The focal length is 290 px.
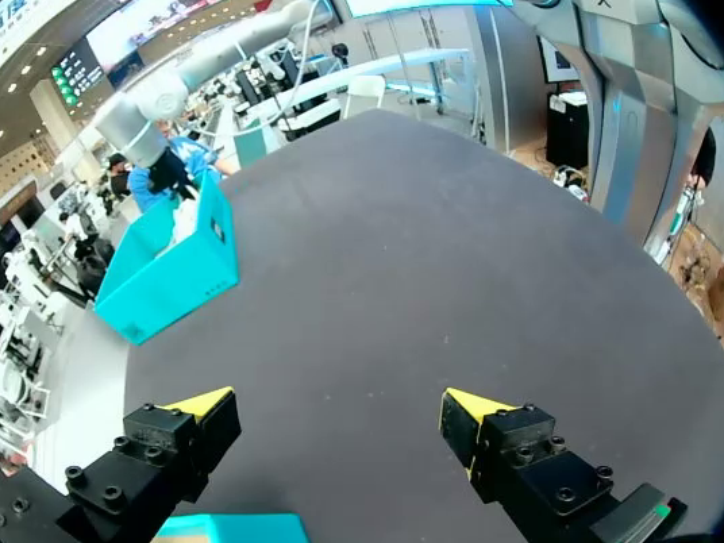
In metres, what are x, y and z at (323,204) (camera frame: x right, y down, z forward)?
(-0.082, -0.146, 0.607)

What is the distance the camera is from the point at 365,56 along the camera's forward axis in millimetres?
4174

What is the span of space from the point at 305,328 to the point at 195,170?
1296 millimetres

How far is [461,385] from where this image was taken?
288 millimetres

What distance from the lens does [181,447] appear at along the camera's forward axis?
0.181ft

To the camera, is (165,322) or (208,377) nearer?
(208,377)

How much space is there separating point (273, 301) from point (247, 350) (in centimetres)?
9.2

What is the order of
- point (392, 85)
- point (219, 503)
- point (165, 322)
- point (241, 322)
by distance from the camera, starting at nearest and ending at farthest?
point (219, 503), point (241, 322), point (165, 322), point (392, 85)

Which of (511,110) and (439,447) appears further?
(511,110)

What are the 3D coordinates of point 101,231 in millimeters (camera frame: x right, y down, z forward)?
(-5393, -935, 4091)

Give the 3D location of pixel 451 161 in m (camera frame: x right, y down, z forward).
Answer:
(0.208, -0.253, 0.601)

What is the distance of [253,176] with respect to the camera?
2.853 ft

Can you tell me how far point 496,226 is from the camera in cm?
43.3

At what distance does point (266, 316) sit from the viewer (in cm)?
43.3

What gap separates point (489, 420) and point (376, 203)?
0.52 m

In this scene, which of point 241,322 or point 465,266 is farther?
point 241,322

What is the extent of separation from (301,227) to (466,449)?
541 millimetres

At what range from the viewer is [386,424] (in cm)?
28.0

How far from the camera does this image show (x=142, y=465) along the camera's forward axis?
4.2 cm

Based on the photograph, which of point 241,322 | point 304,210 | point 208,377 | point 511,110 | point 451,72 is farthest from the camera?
point 451,72

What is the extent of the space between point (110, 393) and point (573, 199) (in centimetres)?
105.9

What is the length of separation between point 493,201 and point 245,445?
0.55m

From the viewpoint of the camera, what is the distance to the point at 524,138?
5.914ft
